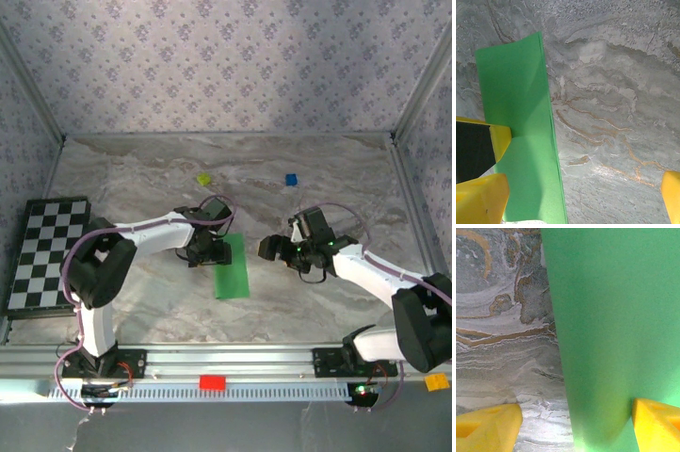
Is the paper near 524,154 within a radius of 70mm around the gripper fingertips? No.
